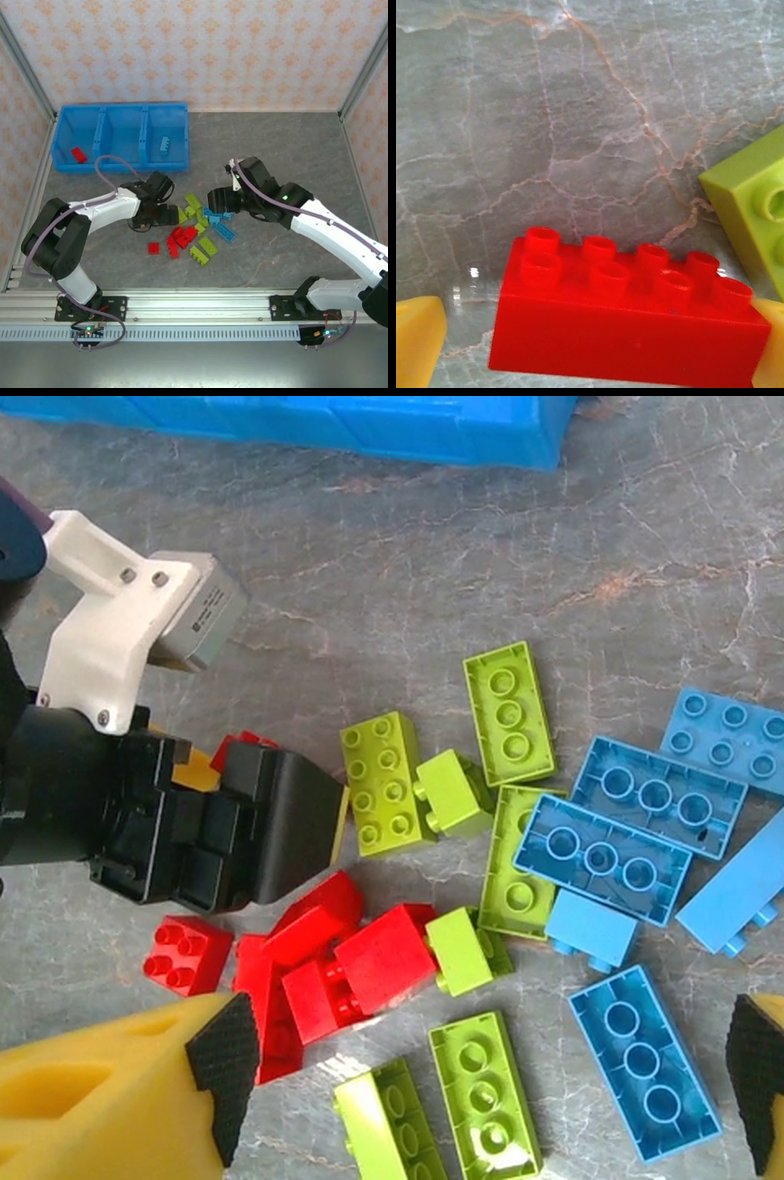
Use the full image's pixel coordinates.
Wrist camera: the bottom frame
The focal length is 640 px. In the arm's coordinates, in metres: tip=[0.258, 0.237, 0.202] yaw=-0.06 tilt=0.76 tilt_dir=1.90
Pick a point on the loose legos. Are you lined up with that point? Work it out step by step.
Loose legos: pixel (614, 838)
Spot straight below the gripper: (634, 968)
Gap right in the image ≈ -0.006 m
Gap up in the image ≈ 0.050 m
Image right, in the arm's axes = (cos(yaw), sin(yaw)) = (cos(-0.06), sin(-0.06)) = (0.998, -0.060)
Image up, in the arm's axes = (-sin(yaw), cos(yaw)) = (0.060, 0.998)
Move = gap right · image right + gap up · image up = -0.006 · (0.998, -0.060) + 0.050 · (0.060, 0.998) = (-0.003, 0.050) m
Goal = tip + move = (0.258, 0.237) + (-0.003, 0.050) = (0.255, 0.287) m
Distance to move = √((-0.003)² + 0.050²) = 0.050 m
Lined up (within 0.02 m)? 0.050 ≥ 0.02, so no
